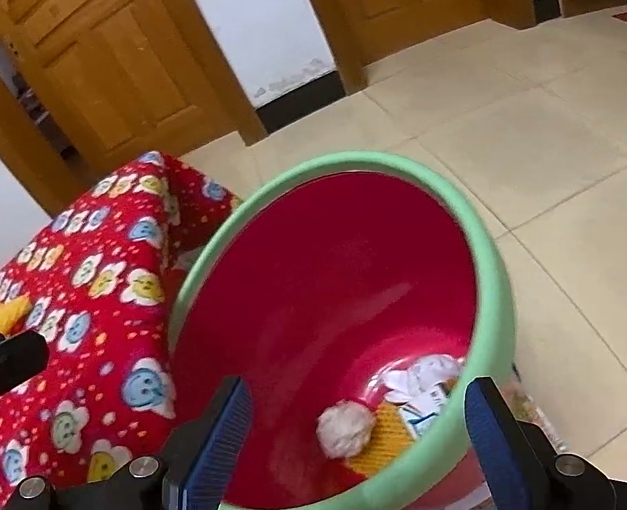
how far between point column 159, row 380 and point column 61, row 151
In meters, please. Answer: Close to 2.096m.
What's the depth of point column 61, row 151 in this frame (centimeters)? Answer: Point column 61, row 151 sits about 180.7cm away.
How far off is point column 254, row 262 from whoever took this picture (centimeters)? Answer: 33.7cm.
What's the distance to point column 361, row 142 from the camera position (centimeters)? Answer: That's 129.8cm.
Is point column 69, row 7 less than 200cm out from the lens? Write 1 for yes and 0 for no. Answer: 1
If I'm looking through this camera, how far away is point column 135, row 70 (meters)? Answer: That's 1.497m.
